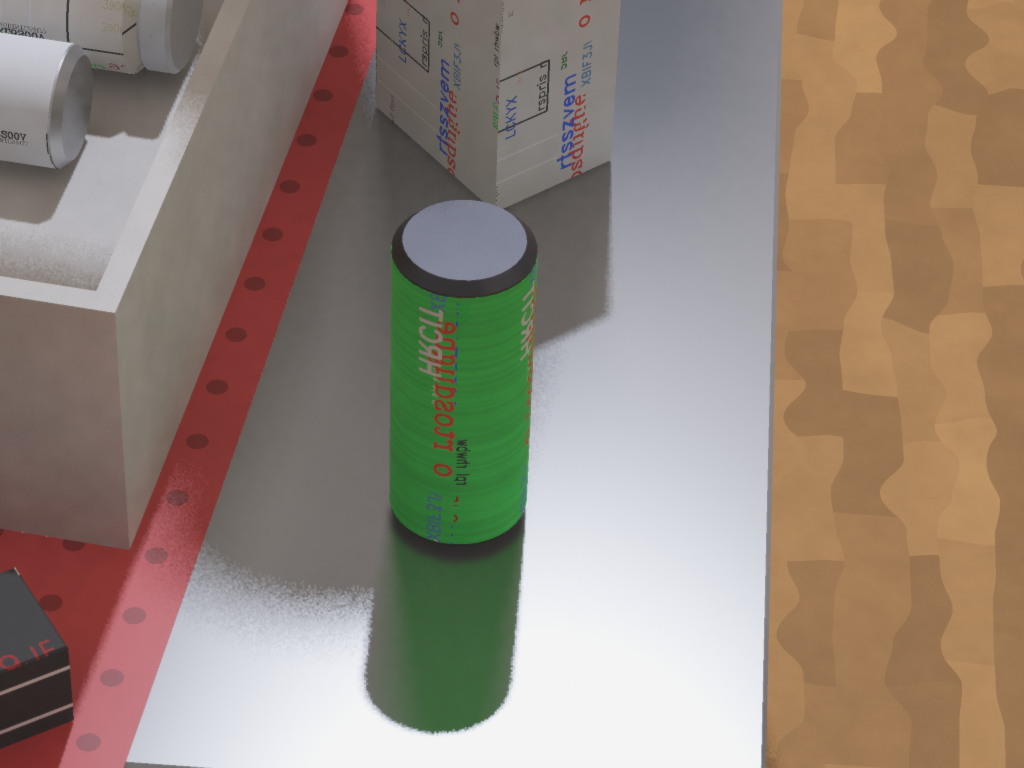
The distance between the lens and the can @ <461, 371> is 4.3 ft.
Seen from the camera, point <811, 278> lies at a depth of 8.9 ft.
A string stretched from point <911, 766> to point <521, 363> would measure 3.6 ft.
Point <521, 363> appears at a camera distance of 4.3 ft.
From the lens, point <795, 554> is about 8.2 ft away.
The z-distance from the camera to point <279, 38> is 4.9 ft.
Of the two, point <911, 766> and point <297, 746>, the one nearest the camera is point <297, 746>.
